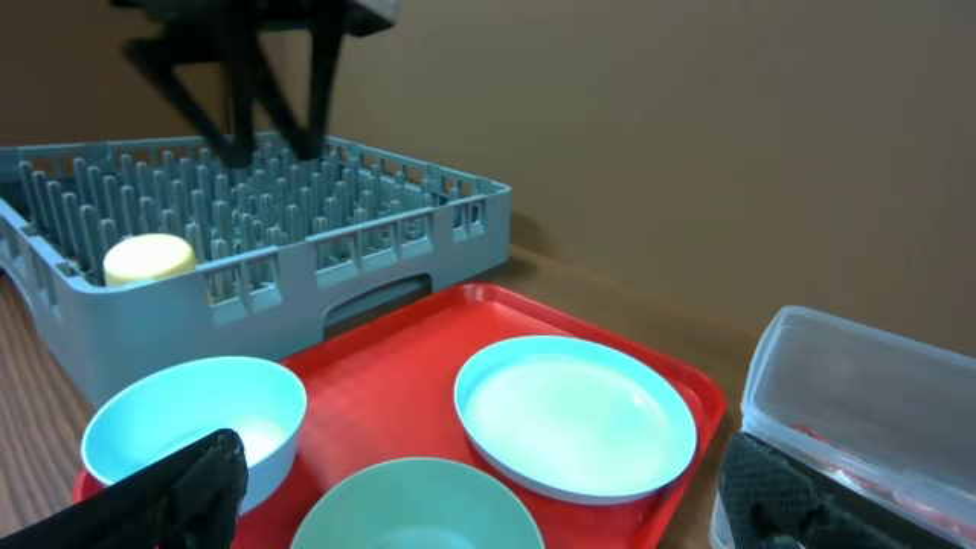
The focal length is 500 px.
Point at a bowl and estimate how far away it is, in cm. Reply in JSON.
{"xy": [238, 394], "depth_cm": 34.5}
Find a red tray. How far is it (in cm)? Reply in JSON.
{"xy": [377, 374], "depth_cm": 42.2}
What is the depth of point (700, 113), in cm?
54.9
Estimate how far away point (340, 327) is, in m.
0.478
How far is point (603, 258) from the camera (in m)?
0.669
